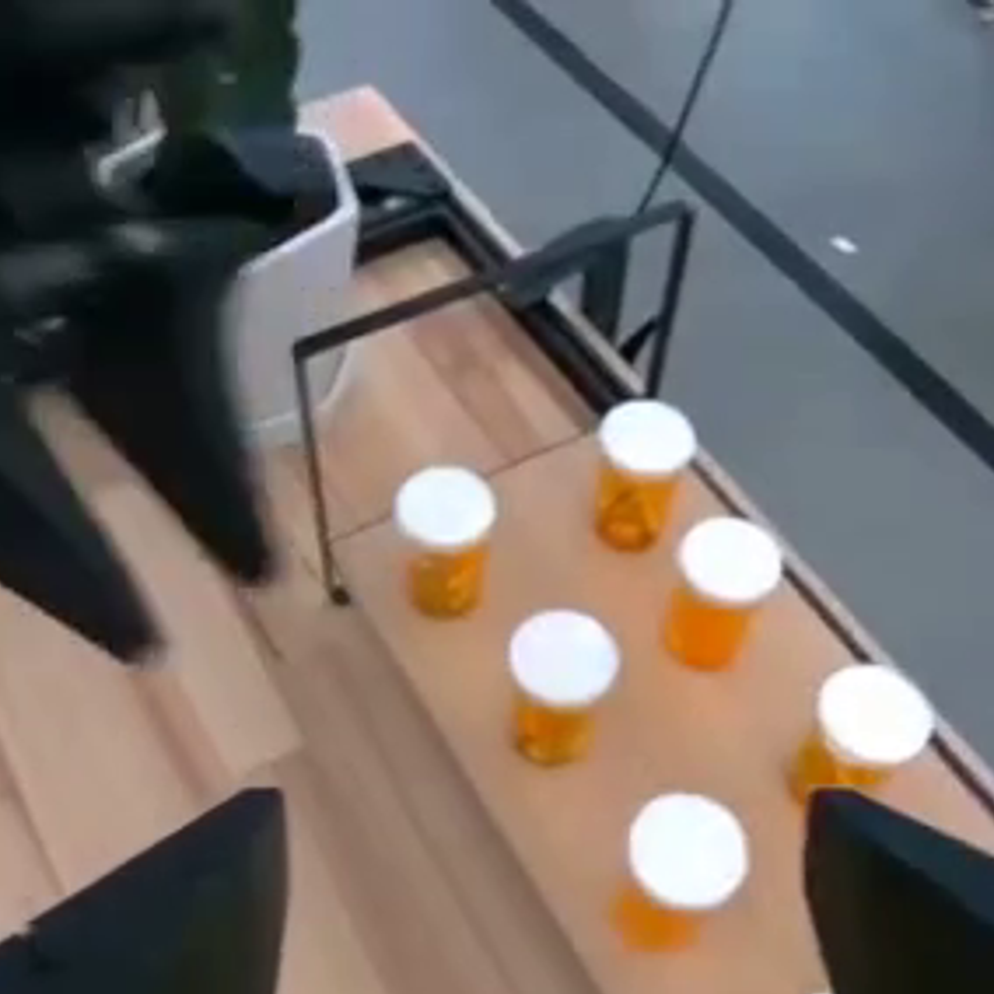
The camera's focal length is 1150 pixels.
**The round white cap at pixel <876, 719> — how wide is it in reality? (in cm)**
4.7

